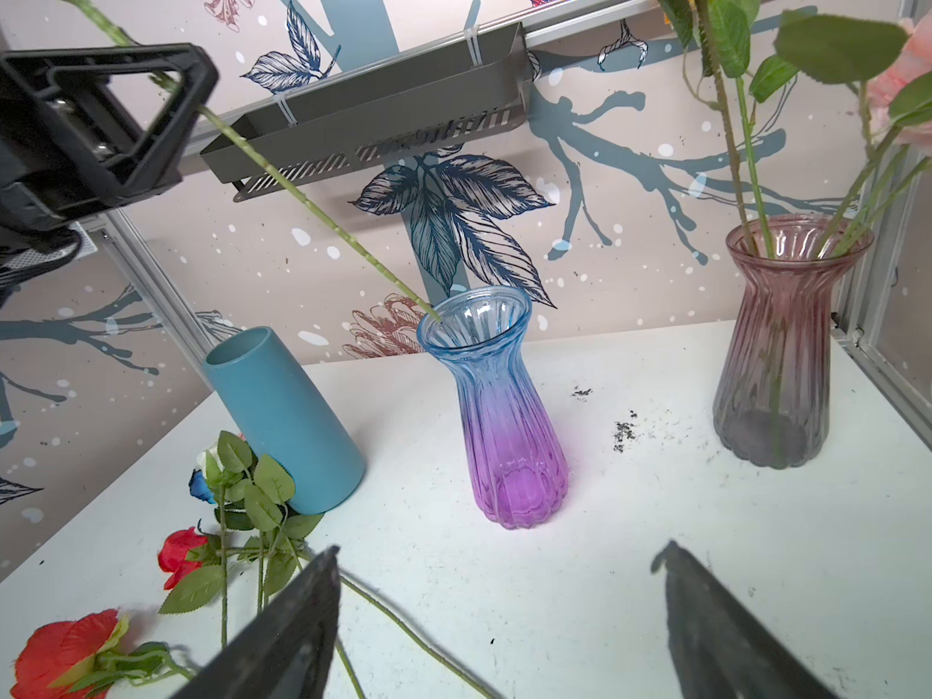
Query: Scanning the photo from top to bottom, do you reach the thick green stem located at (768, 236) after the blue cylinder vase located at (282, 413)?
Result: no
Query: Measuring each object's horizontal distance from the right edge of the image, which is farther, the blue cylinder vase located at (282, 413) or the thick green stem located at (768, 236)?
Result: the blue cylinder vase
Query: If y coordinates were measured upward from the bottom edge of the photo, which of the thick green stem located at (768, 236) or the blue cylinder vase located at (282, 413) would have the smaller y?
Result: the blue cylinder vase
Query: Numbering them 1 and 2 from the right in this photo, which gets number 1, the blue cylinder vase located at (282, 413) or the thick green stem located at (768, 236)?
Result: the thick green stem
